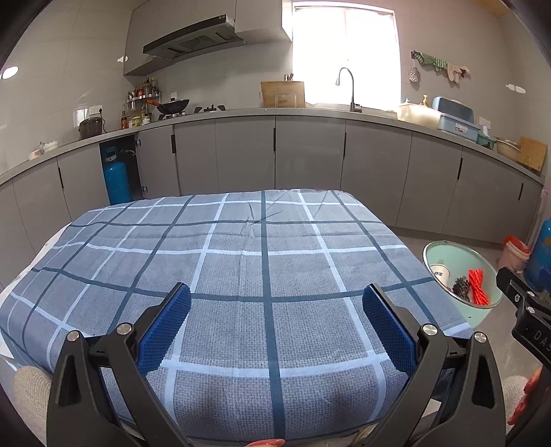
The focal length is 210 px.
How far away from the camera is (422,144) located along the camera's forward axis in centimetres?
100.1

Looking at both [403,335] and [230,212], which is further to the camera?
[230,212]

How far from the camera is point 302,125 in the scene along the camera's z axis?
1165 millimetres

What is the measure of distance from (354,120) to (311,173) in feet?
1.408

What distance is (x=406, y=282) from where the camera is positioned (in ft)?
0.906

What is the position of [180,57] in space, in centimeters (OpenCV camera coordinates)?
(-99.3, -175.6, 152.5)

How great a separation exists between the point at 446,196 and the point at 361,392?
1.464 m

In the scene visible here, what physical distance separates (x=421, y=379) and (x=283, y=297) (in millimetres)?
235

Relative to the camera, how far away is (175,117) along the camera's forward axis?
144.5 cm

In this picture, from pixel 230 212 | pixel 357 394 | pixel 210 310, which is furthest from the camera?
pixel 230 212

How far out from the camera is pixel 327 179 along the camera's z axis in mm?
1281

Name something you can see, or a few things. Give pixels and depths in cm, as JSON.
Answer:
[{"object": "checked tablecloth", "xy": [241, 261], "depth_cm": 33.2}]

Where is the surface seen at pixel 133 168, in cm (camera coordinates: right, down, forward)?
(-134.3, -54.7, 163.1)

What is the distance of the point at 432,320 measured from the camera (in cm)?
20.3

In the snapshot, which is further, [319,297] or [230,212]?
[230,212]

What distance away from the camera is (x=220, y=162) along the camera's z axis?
141.2 cm

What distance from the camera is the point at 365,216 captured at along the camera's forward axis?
486 mm

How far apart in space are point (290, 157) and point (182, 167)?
858 mm
